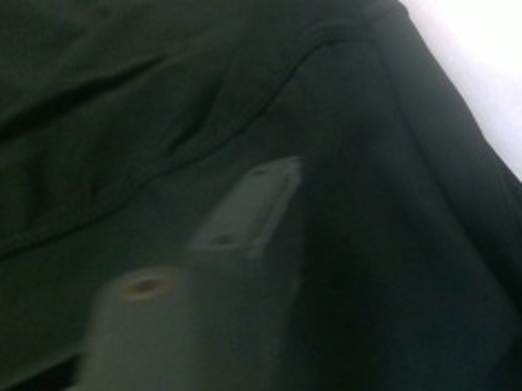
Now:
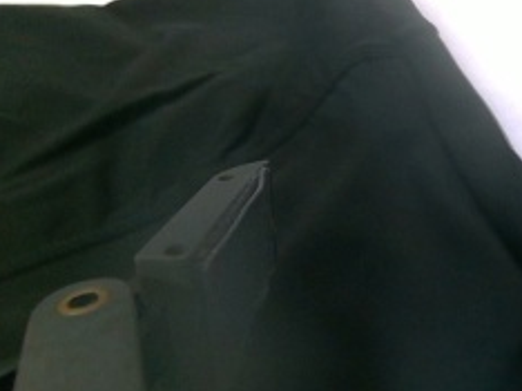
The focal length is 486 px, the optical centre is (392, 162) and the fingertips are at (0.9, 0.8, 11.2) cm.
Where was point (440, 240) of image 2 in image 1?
[409, 241]
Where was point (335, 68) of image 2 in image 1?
[295, 51]
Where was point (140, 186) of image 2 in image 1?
[77, 184]
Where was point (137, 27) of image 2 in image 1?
[82, 3]
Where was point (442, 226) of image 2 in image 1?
[412, 226]
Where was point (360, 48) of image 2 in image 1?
[322, 29]
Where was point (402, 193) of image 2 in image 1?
[369, 188]
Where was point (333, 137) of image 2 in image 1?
[292, 129]
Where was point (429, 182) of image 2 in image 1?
[398, 177]
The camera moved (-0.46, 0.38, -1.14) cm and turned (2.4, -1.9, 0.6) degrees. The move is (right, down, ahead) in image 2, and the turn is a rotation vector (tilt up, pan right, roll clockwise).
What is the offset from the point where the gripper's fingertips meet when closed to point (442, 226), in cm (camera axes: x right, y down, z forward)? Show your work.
In image 1: (412, 226)
Lens distortion: small
Without the rotation = (412, 226) rotated by (-2.4, 1.9, -0.6) degrees = (429, 247)
Parallax in y = 247 - 226 = 21 px
Pixels from centre = 247 - 162 = 85 px
Depth = (focal length * move down - pixels from centre * move ahead) / parallax = (486 * 0.38 - 85 * (-1.14)) / 21 = (184.68 - (-96.9)) / 21 = 281.58 / 21 = 13.4 cm
Right of the camera = (x - centre x) * depth / focal length = (442 - 392) * 13.4 / 486 = 1.4 cm
Down from the camera = (y - centre y) * depth / focal length = (226 - 162) * 13.4 / 486 = 1.8 cm
From the fingertips = (right, down, depth) - fingertips = (1.4, 1.8, 13.4) - (0.9, 0.8, 11.2) = (0.5, 1.0, 2.2) cm
Between the fingers? no
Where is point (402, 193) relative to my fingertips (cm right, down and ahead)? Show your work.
In image 1: (369, 188)
Lens distortion: small
Without the rotation = (369, 188) rotated by (-2.4, 1.9, -0.6) degrees = (385, 209)
Parallax in x = 385 - 402 = -17 px
Pixels from centre = 385 - 392 = -7 px
Depth = (focal length * move right - pixels from centre * move ahead) / parallax = (486 * (-0.46) - (-7) * (-1.14)) / (-17) = (-223.56 - 7.98) / (-17) = -231.54 / (-17) = 13.6 cm
Right of the camera = (x - centre x) * depth / focal length = (402 - 392) * 13.6 / 486 = 0.3 cm
Down from the camera = (y - centre y) * depth / focal length = (193 - 162) * 13.6 / 486 = 0.9 cm
From the fingertips = (right, down, depth) - fingertips = (0.3, 0.9, 13.6) - (0.9, 0.8, 11.2) = (-0.6, 0.1, 2.4) cm
Between the fingers? no
